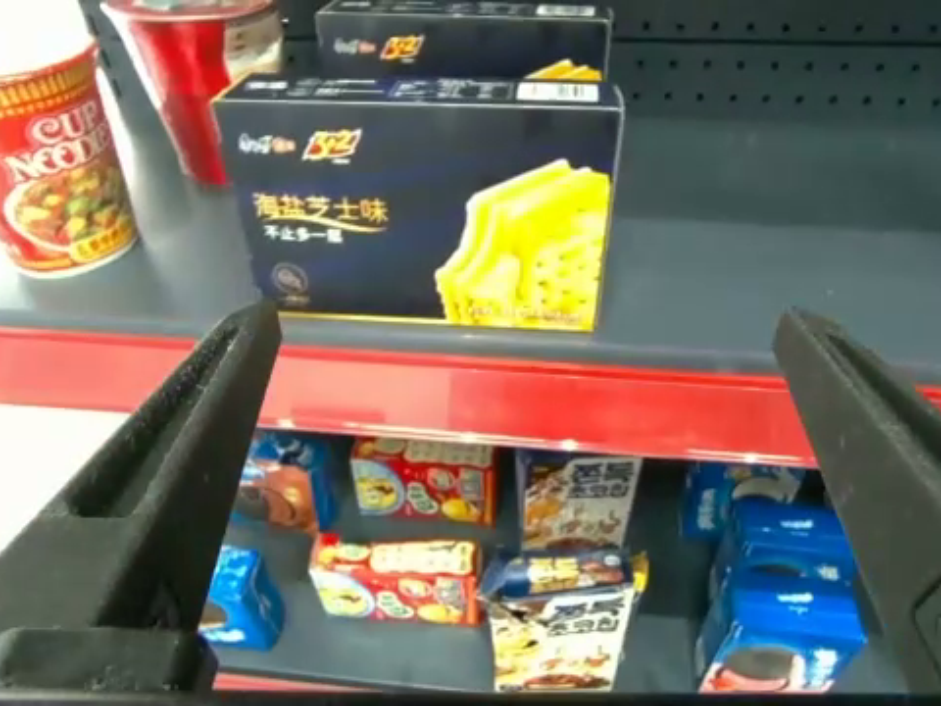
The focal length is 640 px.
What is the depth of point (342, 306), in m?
0.334
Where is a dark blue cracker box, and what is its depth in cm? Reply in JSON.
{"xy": [428, 206], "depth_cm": 29.1}
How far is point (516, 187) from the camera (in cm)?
28.0
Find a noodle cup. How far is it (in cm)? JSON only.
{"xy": [24, 157], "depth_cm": 31.8}
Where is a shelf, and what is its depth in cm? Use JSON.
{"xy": [889, 236], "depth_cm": 38.2}
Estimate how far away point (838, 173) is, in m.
0.449
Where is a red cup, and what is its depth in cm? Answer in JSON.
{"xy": [193, 61], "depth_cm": 39.4}
